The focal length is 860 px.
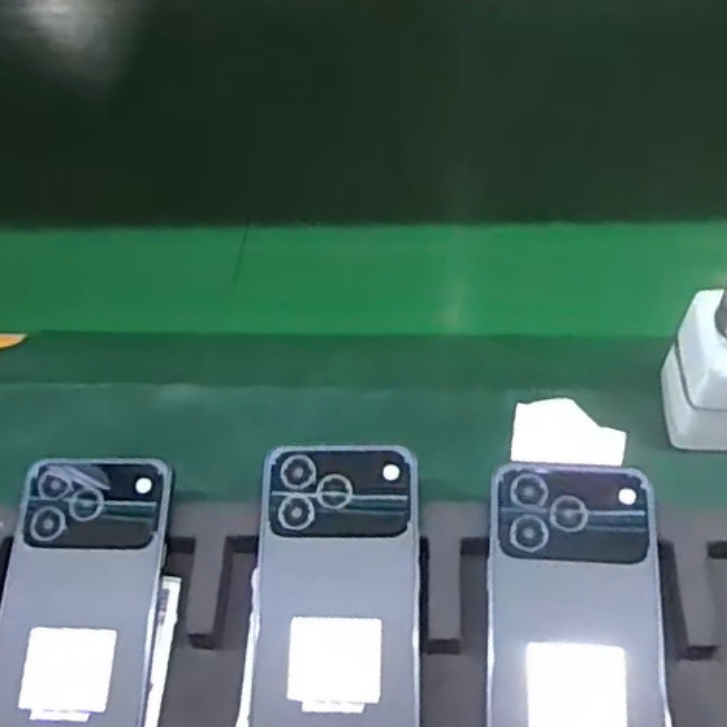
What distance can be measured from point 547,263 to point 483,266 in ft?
0.142

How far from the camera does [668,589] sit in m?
0.390

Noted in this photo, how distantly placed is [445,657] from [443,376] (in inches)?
6.77

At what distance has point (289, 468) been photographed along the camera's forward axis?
42.1cm

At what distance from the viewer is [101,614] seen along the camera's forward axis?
0.400 m

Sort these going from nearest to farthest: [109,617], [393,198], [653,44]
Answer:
[109,617] < [653,44] < [393,198]

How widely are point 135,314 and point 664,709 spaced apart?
1.281ft

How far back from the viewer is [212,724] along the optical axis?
1.265 ft

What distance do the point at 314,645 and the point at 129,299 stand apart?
28.5 centimetres

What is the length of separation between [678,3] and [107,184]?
1.833ft

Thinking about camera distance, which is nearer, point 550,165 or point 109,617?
point 109,617

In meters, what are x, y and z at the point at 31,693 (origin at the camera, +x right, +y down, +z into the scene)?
(-0.151, 0.150, 0.383)

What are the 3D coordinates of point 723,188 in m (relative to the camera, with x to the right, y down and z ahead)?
(0.340, -0.164, 0.831)

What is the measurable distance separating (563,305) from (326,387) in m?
0.197

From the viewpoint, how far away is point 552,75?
85.8 centimetres

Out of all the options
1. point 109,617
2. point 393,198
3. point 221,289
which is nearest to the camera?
point 109,617

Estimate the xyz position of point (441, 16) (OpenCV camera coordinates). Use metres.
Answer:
(0.074, -0.329, 0.842)

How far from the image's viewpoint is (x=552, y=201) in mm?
904

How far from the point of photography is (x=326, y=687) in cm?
38.0

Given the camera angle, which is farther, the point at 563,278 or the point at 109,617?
the point at 563,278

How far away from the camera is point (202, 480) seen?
0.448 metres

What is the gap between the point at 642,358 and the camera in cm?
50.6

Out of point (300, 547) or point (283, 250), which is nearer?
point (300, 547)
